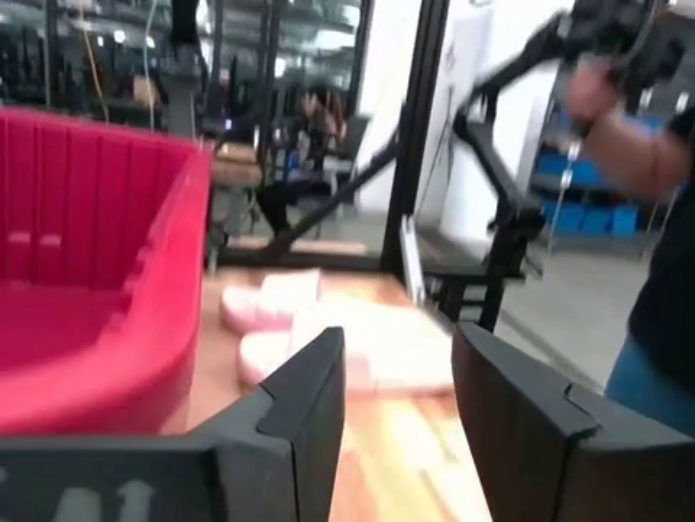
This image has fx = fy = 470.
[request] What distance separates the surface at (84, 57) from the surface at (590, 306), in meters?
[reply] 4.431 meters.
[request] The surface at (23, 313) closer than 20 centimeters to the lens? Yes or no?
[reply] No.
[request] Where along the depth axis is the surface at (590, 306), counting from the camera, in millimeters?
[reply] 3940 millimeters.
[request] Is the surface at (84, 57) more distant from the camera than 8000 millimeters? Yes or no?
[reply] No.
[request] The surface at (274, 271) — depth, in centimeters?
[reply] 81.3 centimeters.
